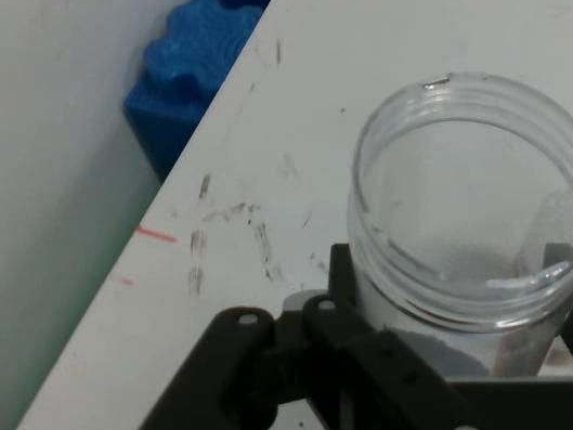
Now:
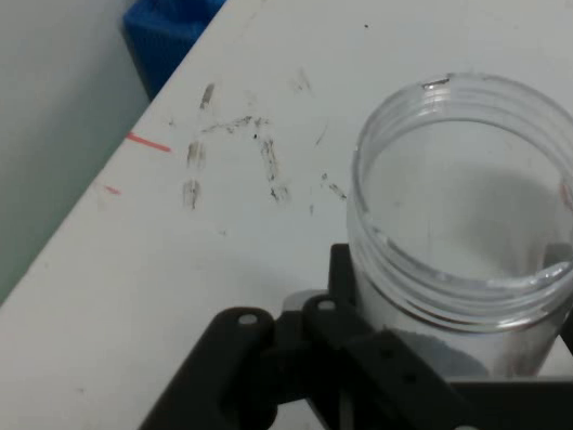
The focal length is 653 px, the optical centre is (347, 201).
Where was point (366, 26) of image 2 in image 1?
[343, 110]
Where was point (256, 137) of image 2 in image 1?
[250, 222]
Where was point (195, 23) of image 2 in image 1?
[191, 102]
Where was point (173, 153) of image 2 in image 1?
[178, 242]
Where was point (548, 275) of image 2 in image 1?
moved
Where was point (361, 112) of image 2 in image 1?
[342, 192]
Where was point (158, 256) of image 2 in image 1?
[170, 340]
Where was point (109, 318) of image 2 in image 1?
[131, 401]
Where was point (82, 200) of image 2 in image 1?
[101, 292]
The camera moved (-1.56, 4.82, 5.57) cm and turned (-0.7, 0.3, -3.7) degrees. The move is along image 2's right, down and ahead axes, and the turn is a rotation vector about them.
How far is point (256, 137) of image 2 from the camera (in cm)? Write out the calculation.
In image 1: (250, 222)
Lens distortion: small
Without the rotation = (250, 222) rotated by (0.7, -0.3, 3.7) degrees = (246, 208)
Shift in y = 208 - 137 = 71 px
Pixels from centre = 208 - 201 = 7 px
Depth = (focal length * move down - pixels from centre * move ahead) / shift = (653 * 4.82 - 7 * 5.57) / 71 = (3147.46 - 38.99) / 71 = 3108.47 / 71 = 43.8 cm
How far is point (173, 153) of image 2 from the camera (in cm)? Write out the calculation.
In image 1: (178, 242)
Lens distortion: small
Without the rotation = (178, 242) rotated by (0.7, -0.3, 3.7) degrees = (172, 223)
Shift in y = 223 - 153 = 70 px
Pixels from centre = 223 - 201 = 22 px
Depth = (focal length * move down - pixels from centre * move ahead) / shift = (653 * 4.82 - 22 * 5.57) / 70 = (3147.46 - 122.54) / 70 = 3024.92 / 70 = 43.2 cm
